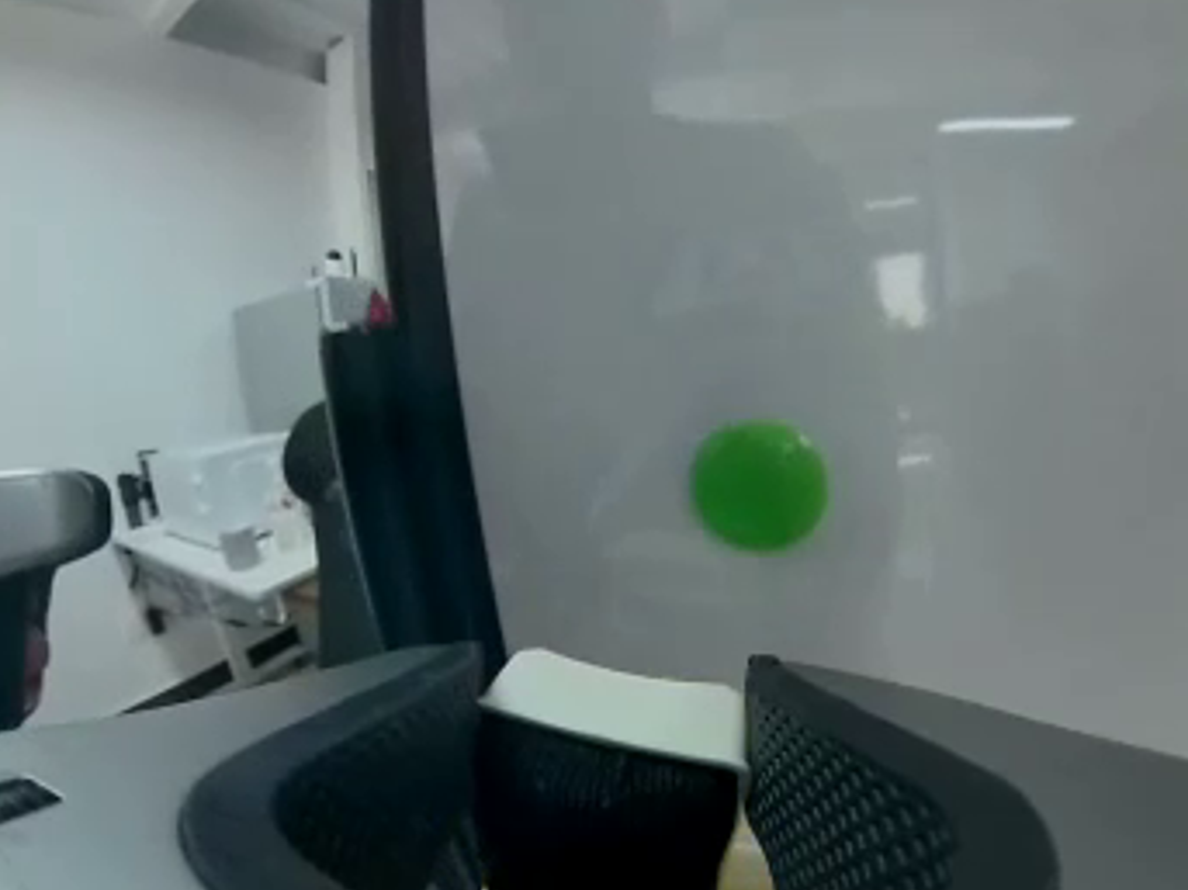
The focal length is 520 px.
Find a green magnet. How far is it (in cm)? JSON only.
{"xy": [753, 479], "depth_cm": 11.4}
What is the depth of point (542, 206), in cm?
12.8
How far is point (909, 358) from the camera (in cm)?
10.5
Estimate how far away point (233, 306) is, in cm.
206.1
